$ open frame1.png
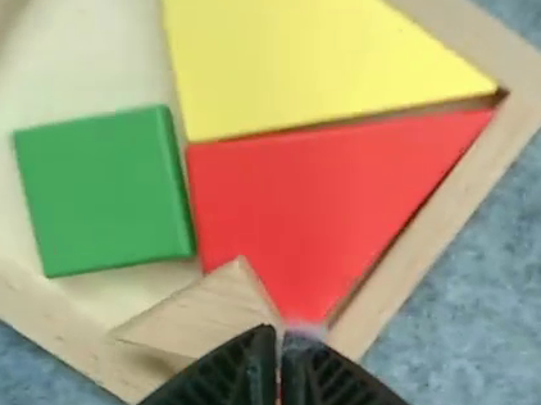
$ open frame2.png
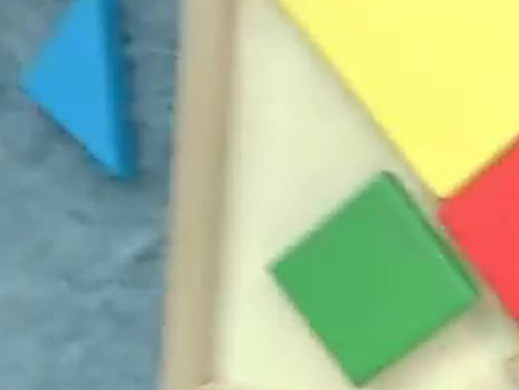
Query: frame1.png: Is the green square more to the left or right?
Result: left
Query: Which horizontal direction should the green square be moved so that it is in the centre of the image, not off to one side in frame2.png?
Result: left
